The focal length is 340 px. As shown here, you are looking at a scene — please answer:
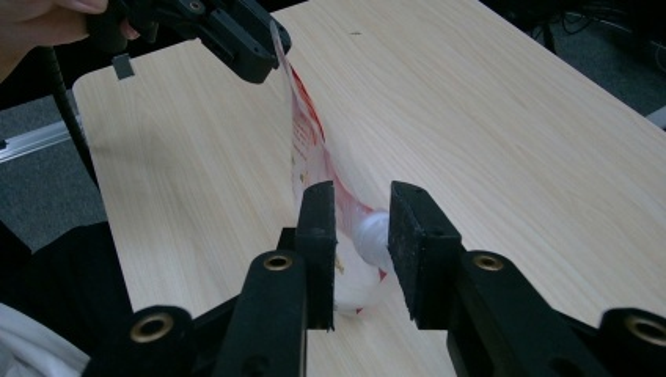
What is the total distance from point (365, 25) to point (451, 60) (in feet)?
0.450

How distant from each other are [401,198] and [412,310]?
0.029m

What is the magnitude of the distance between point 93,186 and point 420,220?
122.2 cm

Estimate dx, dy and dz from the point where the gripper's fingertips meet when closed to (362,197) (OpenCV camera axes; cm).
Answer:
(2.2, 0.3, 24.4)

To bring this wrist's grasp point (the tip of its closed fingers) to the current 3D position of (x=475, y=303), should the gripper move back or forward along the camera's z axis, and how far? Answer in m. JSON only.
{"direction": "back", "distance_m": 0.050}

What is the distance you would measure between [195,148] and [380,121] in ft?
0.711

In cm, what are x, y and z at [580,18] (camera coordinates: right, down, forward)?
(112.5, -77.2, 153.7)

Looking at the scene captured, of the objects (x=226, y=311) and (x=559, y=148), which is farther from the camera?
(x=559, y=148)

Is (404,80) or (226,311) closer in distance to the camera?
(226,311)

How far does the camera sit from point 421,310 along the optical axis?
0.260 feet

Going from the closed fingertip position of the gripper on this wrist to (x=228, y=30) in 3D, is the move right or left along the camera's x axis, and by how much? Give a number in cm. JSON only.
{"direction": "left", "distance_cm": 6.3}

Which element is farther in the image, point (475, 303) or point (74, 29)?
point (74, 29)

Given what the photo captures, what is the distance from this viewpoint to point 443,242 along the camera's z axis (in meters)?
0.074

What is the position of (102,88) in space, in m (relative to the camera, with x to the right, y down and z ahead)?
(-0.293, -0.127, 0.433)

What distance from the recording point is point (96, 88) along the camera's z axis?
43.3cm

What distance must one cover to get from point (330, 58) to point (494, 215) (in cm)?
29.0

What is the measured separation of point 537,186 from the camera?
14.30 inches

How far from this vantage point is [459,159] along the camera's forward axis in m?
0.381

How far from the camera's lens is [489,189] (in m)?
0.361

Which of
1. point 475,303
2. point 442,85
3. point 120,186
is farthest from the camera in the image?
point 442,85

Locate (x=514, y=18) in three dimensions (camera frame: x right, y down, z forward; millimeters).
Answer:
(767, -718, 1429)

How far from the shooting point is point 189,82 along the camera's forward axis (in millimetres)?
439

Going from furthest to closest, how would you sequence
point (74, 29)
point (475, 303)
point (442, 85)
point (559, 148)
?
point (442, 85) > point (559, 148) > point (74, 29) > point (475, 303)

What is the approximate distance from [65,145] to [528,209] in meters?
1.339

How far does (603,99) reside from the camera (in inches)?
16.94

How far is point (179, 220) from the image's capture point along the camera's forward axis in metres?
0.340

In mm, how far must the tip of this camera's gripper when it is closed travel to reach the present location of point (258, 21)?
138
